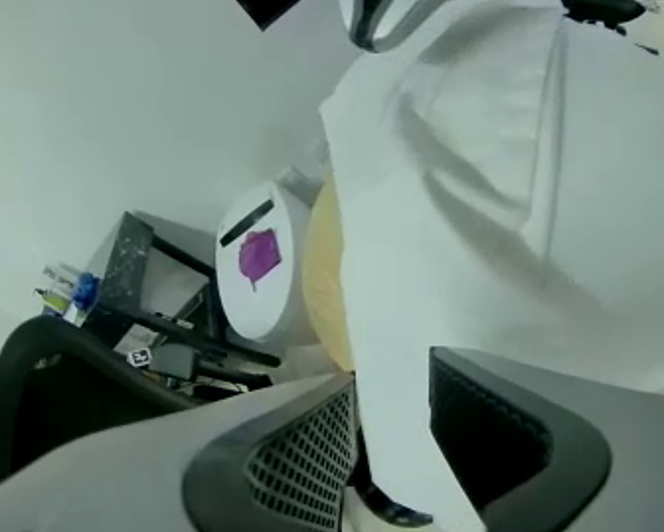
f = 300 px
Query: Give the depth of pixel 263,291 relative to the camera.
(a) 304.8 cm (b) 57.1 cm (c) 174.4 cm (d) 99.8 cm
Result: (d) 99.8 cm
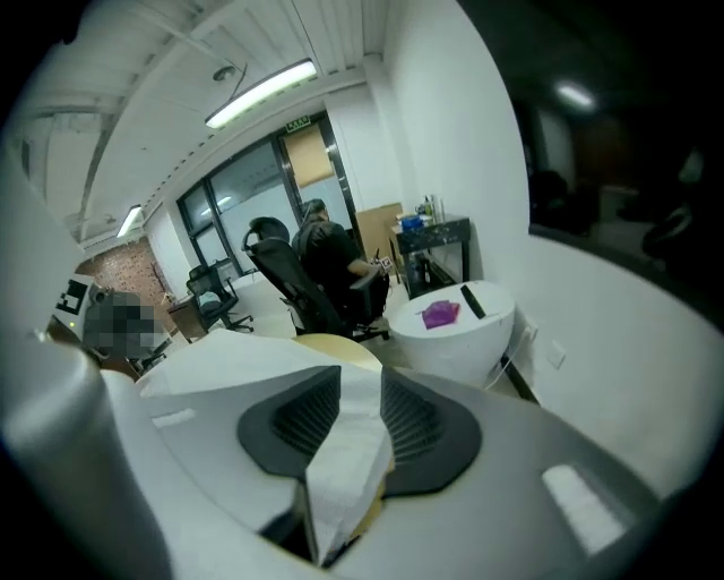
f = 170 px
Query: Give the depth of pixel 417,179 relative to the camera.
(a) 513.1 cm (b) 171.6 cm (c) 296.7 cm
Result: (b) 171.6 cm
